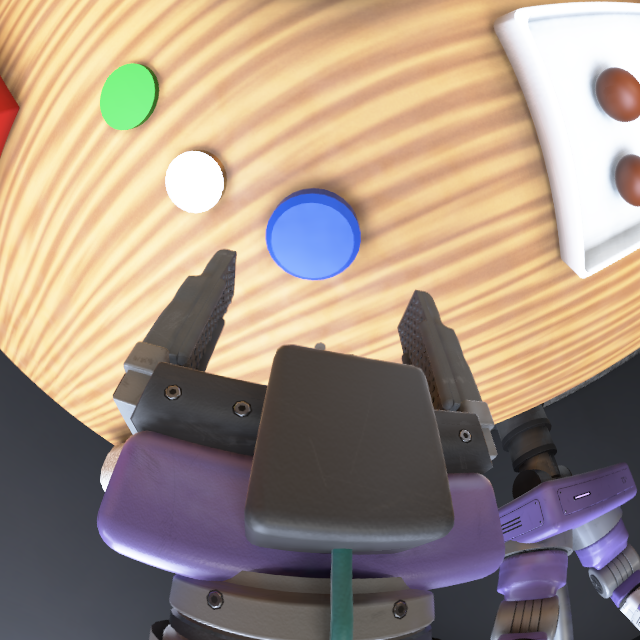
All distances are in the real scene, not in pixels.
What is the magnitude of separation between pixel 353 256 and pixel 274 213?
62 millimetres

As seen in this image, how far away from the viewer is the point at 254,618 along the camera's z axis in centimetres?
2.9

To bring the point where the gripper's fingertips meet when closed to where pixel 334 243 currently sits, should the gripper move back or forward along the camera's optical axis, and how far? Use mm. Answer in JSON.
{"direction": "forward", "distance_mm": 37}

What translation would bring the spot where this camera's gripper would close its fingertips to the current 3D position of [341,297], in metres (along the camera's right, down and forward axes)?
(0.016, -0.003, 0.089)

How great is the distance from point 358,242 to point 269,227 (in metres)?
0.061

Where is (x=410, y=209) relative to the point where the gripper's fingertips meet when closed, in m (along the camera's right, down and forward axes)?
(0.063, -0.063, 0.038)

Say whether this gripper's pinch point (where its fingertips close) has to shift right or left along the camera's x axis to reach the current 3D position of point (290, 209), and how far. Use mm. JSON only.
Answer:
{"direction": "left", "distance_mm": 20}

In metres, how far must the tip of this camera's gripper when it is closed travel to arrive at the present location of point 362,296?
0.093

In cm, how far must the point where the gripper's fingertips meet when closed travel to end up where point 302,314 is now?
10.4

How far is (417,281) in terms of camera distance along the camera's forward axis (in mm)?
233

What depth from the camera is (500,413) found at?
355 millimetres

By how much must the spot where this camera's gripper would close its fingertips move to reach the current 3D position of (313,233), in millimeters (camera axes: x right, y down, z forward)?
(-6, -42, 33)

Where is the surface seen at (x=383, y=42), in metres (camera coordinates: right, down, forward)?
(0.039, -0.170, 0.123)

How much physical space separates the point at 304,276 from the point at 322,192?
61mm

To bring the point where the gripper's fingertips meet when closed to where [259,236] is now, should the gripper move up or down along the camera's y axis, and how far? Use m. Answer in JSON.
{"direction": "up", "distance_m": 0.047}

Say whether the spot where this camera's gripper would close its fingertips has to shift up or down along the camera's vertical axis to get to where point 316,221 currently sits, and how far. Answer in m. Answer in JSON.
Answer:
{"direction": "up", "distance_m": 0.048}

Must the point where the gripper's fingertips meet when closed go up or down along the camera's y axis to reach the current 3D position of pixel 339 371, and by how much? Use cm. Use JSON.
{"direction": "down", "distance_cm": 2.5}

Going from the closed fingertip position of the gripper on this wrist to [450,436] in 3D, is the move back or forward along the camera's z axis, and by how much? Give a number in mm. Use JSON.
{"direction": "back", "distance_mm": 85}

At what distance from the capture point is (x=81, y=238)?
0.212 metres

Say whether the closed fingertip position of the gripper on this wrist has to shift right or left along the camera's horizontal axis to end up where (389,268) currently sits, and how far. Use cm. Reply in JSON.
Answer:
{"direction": "right", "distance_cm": 5.3}
